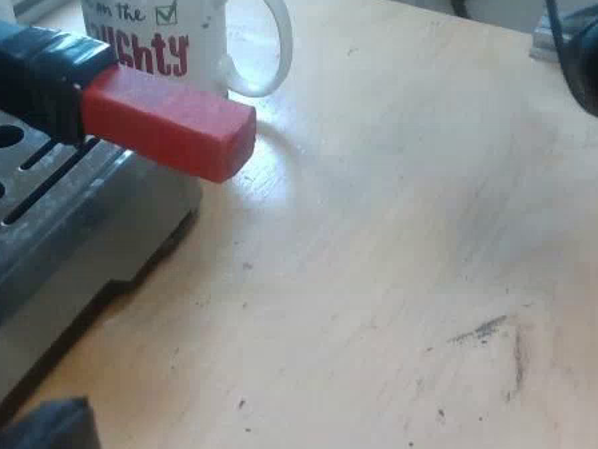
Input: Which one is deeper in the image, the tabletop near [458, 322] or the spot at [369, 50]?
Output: the spot at [369, 50]
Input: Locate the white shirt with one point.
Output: no white shirt visible
